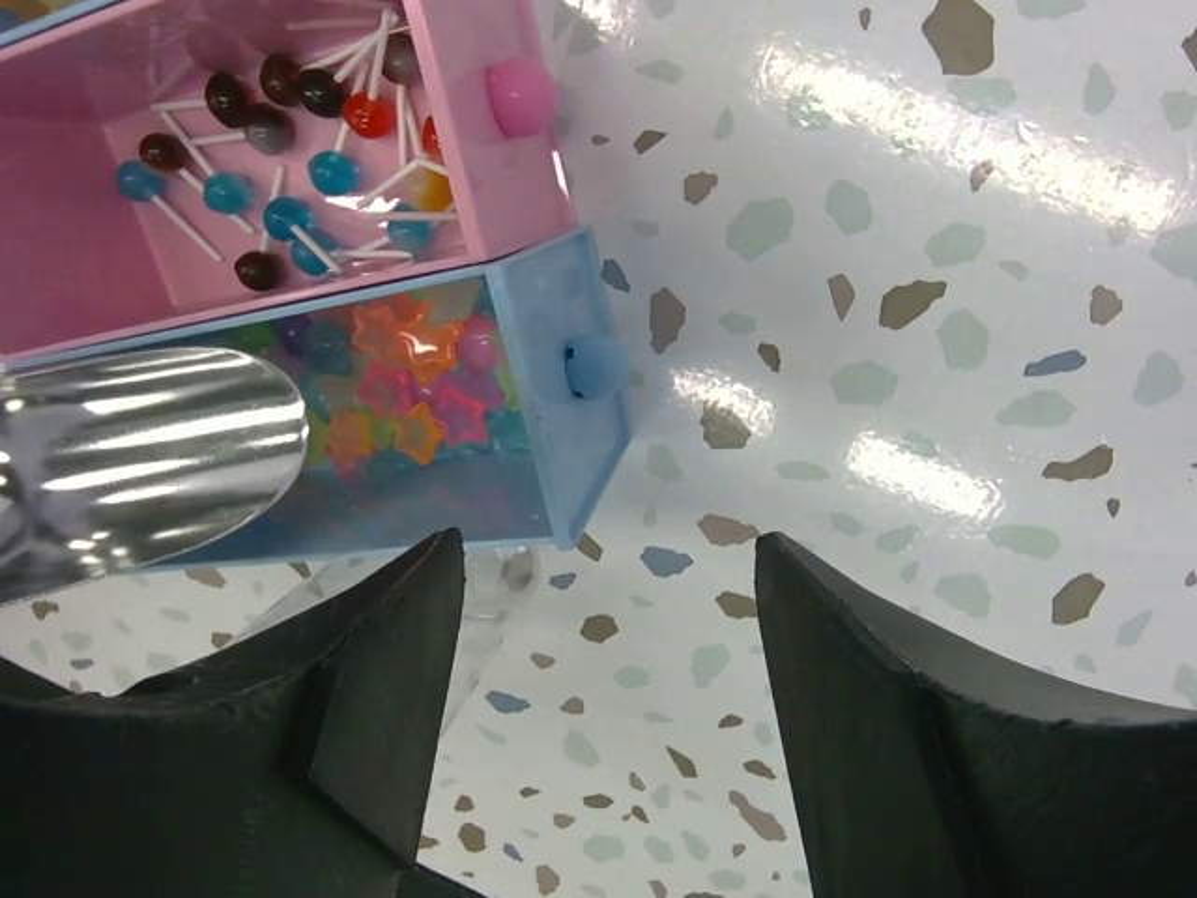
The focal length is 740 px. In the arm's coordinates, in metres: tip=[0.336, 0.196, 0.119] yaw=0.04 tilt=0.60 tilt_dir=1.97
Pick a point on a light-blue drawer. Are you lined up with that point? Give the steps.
Light-blue drawer: pixel (580, 440)
Going straight down, the gripper lands at: (687, 416)
Error right in the image ≈ -0.023 m
Error up in the image ≈ 0.004 m
Image right, in the arm's axes = (cos(yaw), sin(yaw)) = (cos(0.04), sin(0.04)) = (0.999, 0.040)
Image up, in the arm's axes = (-sin(yaw), cos(yaw)) = (-0.040, 0.999)
Move = error right · image right + error up · image up = -0.023 · (0.999, 0.040) + 0.004 · (-0.040, 0.999) = (-0.023, 0.003) m
New position = tip + move = (0.336, 0.196) + (-0.023, 0.003) = (0.313, 0.199) m
Distance to move = √((-0.023)² + 0.003²) = 0.023 m
Lined up (within 0.02 m)? 0.023 ≥ 0.02, so no
